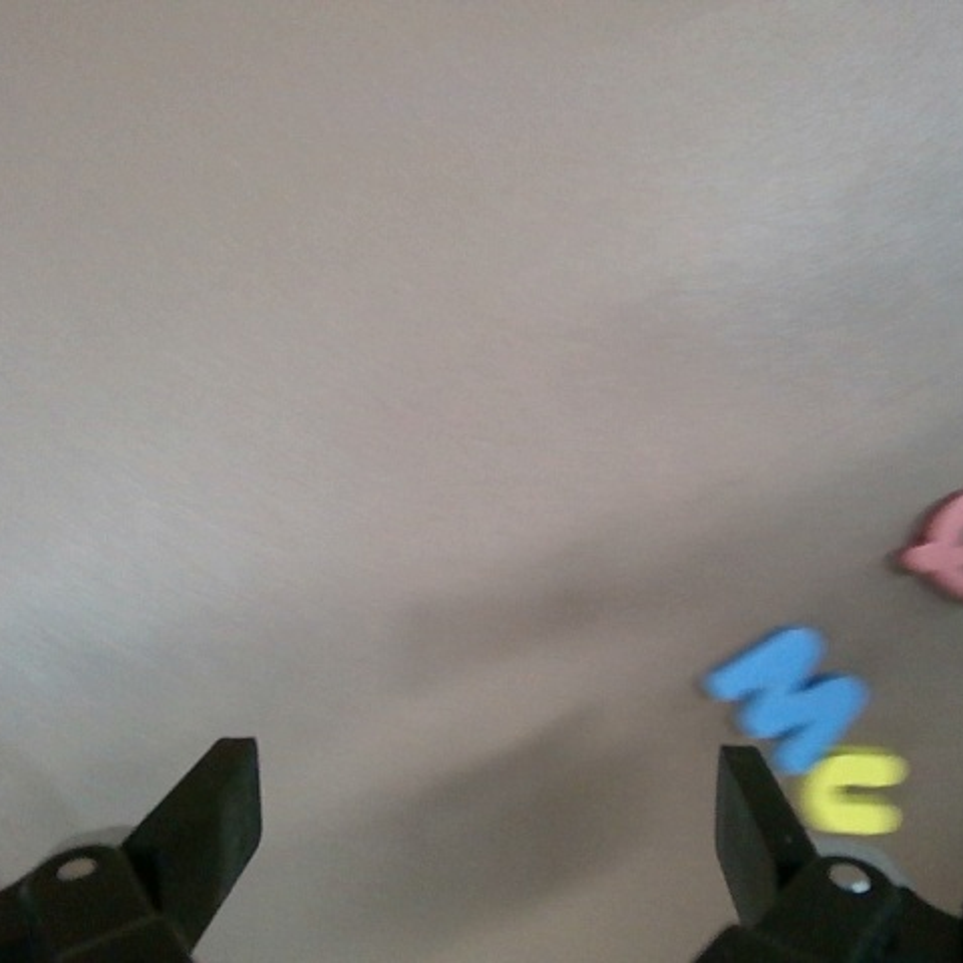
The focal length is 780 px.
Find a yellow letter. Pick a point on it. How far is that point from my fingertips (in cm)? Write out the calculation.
Where the fingertips would meet: at (489, 784), depth ≈ 16.4 cm
Yellow letter: at (851, 791), depth ≈ 22.7 cm
Ahead = object depth - fingertip depth = 22.7 - 16.4 = 6.3 cm
Right of the fingertips ≈ 10.2 cm
Down from the fingertips ≈ 2.6 cm
Distance = √(ahead² + right² + down²) = √(6.3² + 10.2² + 2.6²) = 12.3 cm
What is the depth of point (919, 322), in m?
0.221
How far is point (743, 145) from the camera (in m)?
0.217
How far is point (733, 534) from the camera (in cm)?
22.4
